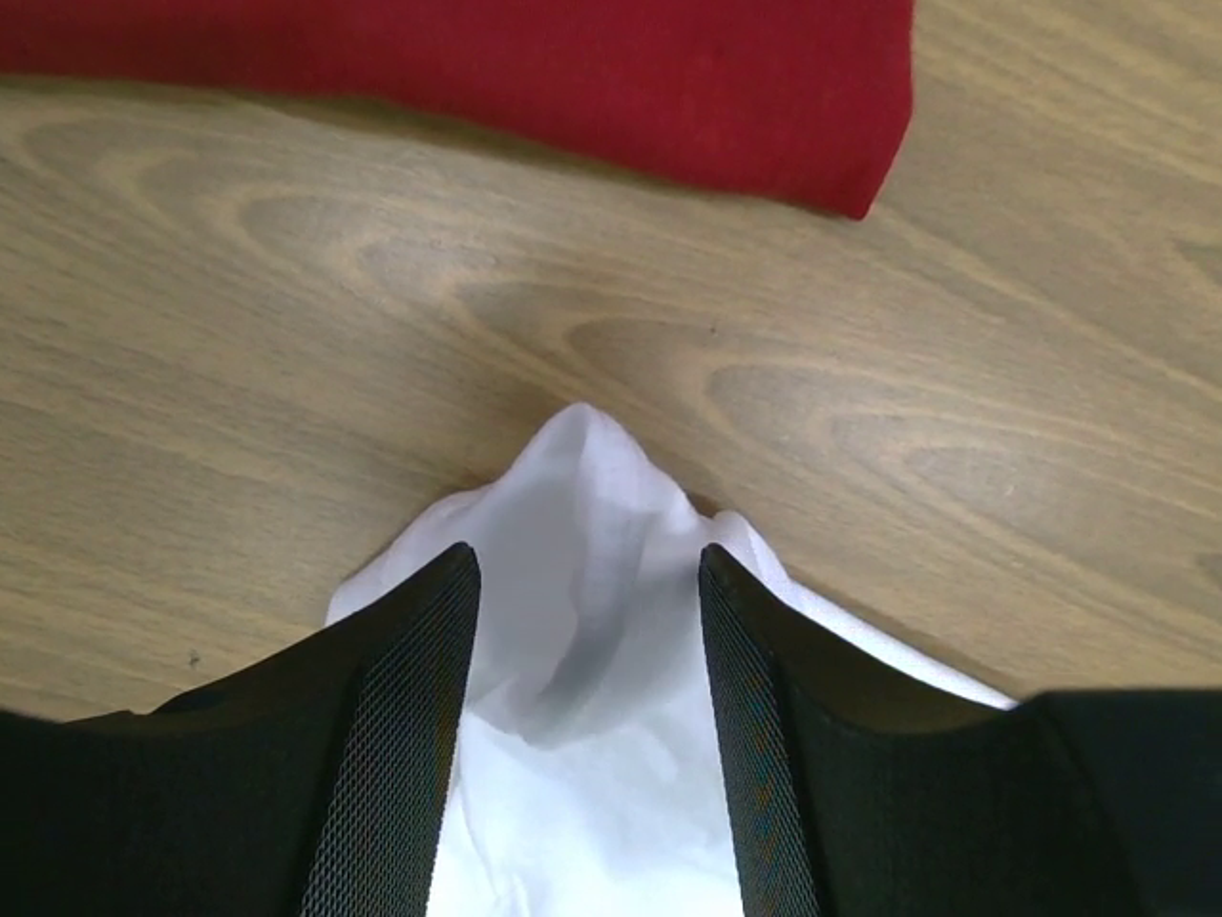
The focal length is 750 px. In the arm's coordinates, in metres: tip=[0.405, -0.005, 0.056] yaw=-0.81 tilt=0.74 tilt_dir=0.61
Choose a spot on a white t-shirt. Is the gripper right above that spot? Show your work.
White t-shirt: at (573, 535)
Going straight down, the gripper lands at: (578, 546)
Offset right in the image ~ -0.001 m
Offset up in the image ~ 0.001 m
Image right, in the arm's axes = (cos(yaw), sin(yaw)) = (cos(-0.81), sin(-0.81)) = (0.689, -0.724)
Image up, in the arm's axes = (-sin(yaw), cos(yaw)) = (0.724, 0.689)
Move = offset right * image right + offset up * image up = -0.001 * (0.689, -0.724) + 0.001 * (0.724, 0.689) = (0.000, 0.001) m
Target = tip + move = (0.405, -0.005) + (0.000, 0.001) = (0.405, -0.004) m
Length of the move = sqrt(0.000**2 + 0.001**2) = 0.001 m
Lined up (within 0.02 m)? 0.001 < 0.02, so yes
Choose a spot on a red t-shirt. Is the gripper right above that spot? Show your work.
Red t-shirt: at (573, 77)
Going straight down, the gripper lands at: (578, 546)
Offset right in the image ~ 0.000 m
Offset up in the image ~ 0.095 m
Image right, in the arm's axes = (cos(yaw), sin(yaw)) = (cos(-0.81), sin(-0.81)) = (0.689, -0.724)
Image up, in the arm's axes = (-sin(yaw), cos(yaw)) = (0.724, 0.689)
Move = offset right * image right + offset up * image up = 0.000 * (0.689, -0.724) + 0.095 * (0.724, 0.689) = (0.069, 0.065) m
Target = tip + move = (0.405, -0.005) + (0.069, 0.065) = (0.474, 0.060) m
Length of the move = sqrt(0.069**2 + 0.065**2) = 0.095 m
Lined up (within 0.02 m)? 0.095 >= 0.02, so no
